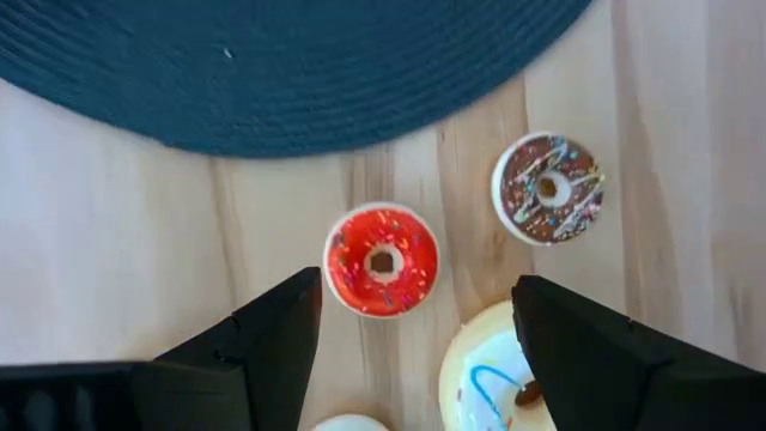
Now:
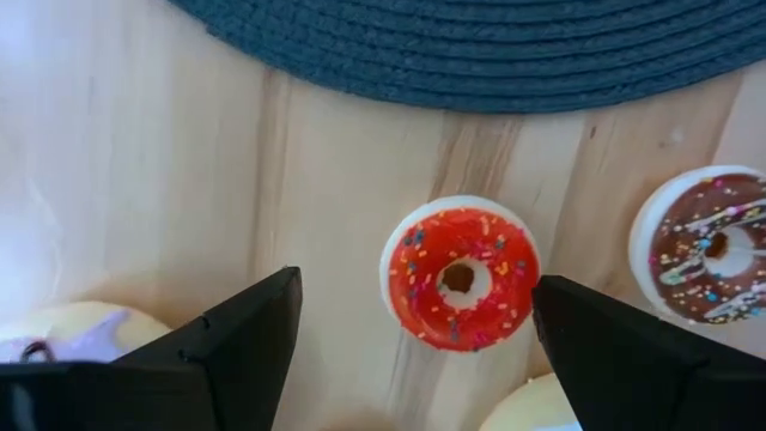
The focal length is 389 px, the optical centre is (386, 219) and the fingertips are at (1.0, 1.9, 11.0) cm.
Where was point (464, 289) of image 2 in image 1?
[389, 269]
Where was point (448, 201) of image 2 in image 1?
[355, 210]
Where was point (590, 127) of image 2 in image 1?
[440, 133]
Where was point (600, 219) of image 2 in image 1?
[470, 194]
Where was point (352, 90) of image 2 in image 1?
[270, 156]
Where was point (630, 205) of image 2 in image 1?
[485, 179]
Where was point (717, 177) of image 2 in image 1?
[524, 143]
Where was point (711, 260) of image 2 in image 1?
[549, 198]
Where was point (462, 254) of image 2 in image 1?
[373, 242]
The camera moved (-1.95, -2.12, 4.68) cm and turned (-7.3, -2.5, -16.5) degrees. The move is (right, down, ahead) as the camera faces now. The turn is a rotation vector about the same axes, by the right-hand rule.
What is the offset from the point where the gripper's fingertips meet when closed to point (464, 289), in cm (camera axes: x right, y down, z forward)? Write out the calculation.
Match in image 1: (389, 269)
Lens distortion: small
With the camera's turn undone = (389, 269) rotated by (7.3, 2.5, 16.5) degrees = (399, 221)
Parallax in y = 221 - 289 = -68 px
Pixels from centre = 221 - 219 = 2 px
Depth = (focal length * move down - pixels from centre * move ahead) / parallax = (389 * (-2.12) - 2 * 4.68) / (-68) = (-824.68 - 9.36) / (-68) = -834.04 / (-68) = 12.3 cm
Right of the camera = (x - centre x) * depth / focal length = (464 - 386) * 12.3 / 389 = 2.5 cm
Down from the camera = (y - centre y) * depth / focal length = (289 - 219) * 12.3 / 389 = 2.2 cm
From the fingertips = (right, down, depth) - fingertips = (2.5, 2.2, 12.3) - (1.0, 1.9, 11.0) = (1.5, 0.3, 1.3) cm
Between the fingers? maybe
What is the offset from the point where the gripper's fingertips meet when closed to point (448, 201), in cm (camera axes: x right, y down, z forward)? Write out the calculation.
Match in image 1: (355, 210)
Lens distortion: small
With the camera's turn undone = (355, 210) rotated by (7.3, 2.5, 16.5) degrees = (383, 155)
Parallax in x = 383 - 448 = -65 px
Pixels from centre = 383 - 386 = -3 px
Depth = (focal length * move right - pixels from centre * move ahead) / parallax = (389 * (-1.95) - (-3) * 4.68) / (-65) = (-758.55 - (-14.04)) / (-65) = -744.51 / (-65) = 11.5 cm
Right of the camera = (x - centre x) * depth / focal length = (448 - 386) * 11.5 / 389 = 1.8 cm
Down from the camera = (y - centre y) * depth / focal length = (201 - 219) * 11.5 / 389 = -0.5 cm
From the fingertips = (right, down, depth) - fingertips = (1.8, -0.5, 11.5) - (1.0, 1.9, 11.0) = (0.8, -2.4, 0.5) cm
Between the fingers? no
